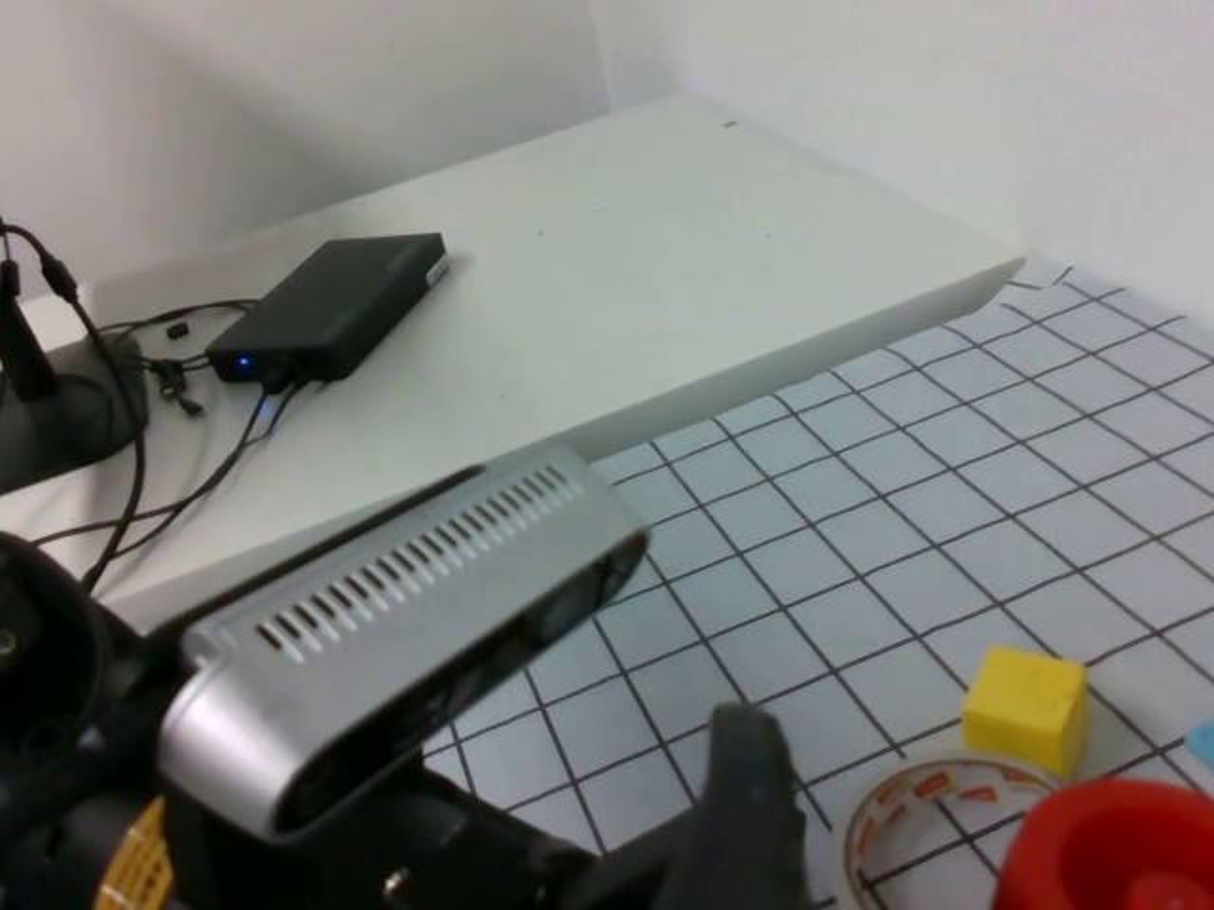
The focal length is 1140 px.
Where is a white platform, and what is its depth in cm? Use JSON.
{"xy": [664, 264], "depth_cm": 89.0}
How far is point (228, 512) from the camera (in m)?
0.718
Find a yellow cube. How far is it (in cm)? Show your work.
Position in the image: (1027, 702)
Opposite edges: (969, 688), (1088, 727)
Size in pixels = √((1088 - 969)² + (727 - 688)²) = 125 px
Physical size ≈ 4.4 cm
Distance = focal length · physical size / size in pixels = 1140 · 4.4 / 125 = 40.1 cm
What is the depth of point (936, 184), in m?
0.833
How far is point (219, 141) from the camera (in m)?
1.321
